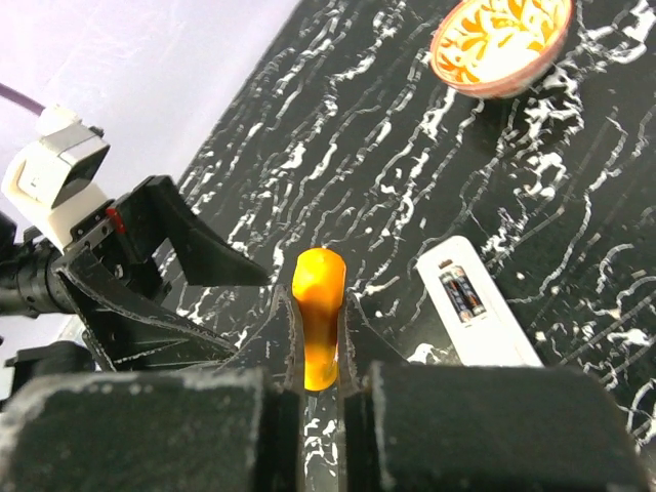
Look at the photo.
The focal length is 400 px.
sensor-to-spot at (481, 25) distance = 15 in
3D distance between the spot at (561, 198) and the spot at (495, 108) = 5 in
the spot at (495, 108) camera range = 15 in
the spot at (201, 92) camera distance = 27 in
